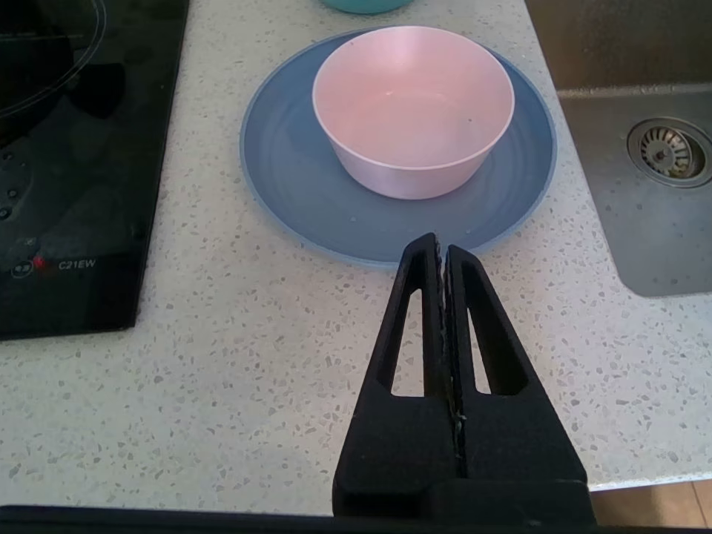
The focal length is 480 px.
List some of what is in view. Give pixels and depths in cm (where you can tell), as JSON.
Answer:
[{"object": "black cooktop", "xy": [27, 148]}, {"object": "slate-blue plate", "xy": [301, 185], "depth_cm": 29.1}, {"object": "pale pink bowl", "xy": [413, 112], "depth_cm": 31.5}, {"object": "speckled tabletop", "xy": [211, 386], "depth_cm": 24.2}]

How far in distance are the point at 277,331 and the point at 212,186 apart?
0.338 ft

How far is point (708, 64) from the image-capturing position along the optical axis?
0.62m

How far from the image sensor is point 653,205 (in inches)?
21.09

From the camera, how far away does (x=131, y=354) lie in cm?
25.2

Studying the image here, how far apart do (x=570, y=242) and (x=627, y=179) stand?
0.35 m

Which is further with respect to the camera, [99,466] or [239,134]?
[239,134]

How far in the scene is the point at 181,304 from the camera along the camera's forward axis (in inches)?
10.37

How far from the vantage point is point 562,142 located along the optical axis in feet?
1.03

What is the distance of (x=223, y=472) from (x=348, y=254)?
125 millimetres

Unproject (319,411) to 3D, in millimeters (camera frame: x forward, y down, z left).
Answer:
(234, 70, 17)

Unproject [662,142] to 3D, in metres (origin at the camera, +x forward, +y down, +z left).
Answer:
(0.579, -0.157, -0.385)

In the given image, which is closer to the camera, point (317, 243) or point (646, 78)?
point (317, 243)

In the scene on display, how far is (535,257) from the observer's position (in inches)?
10.69

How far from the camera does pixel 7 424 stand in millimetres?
240

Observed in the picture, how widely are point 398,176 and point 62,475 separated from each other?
0.703 feet

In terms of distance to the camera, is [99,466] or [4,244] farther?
[4,244]

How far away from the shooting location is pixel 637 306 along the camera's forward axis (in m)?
0.25
